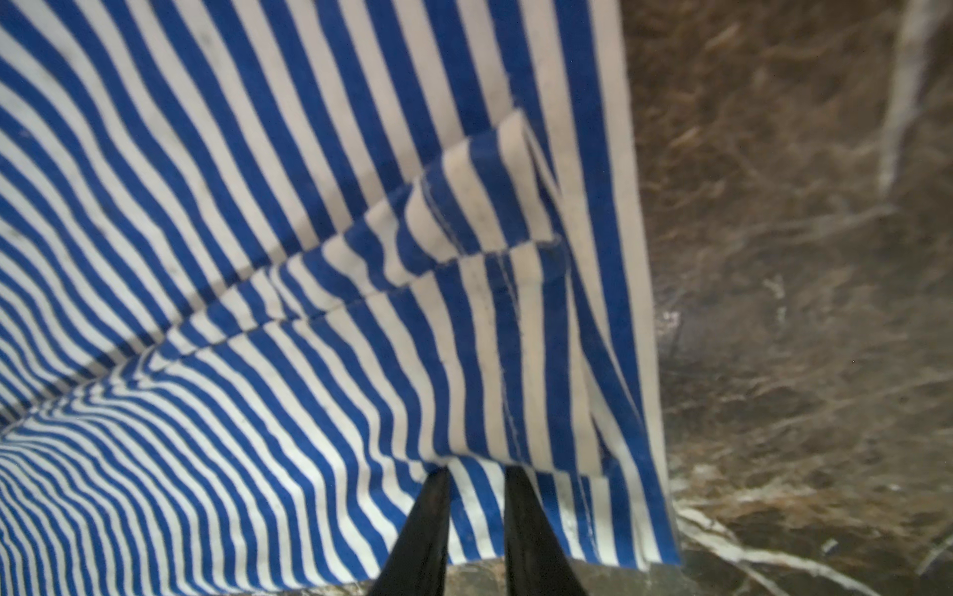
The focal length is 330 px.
Q1. How far are the tips of the gripper jaws from the striped cloth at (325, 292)?
a. 141 millimetres b. 65 millimetres
A1. b. 65 millimetres

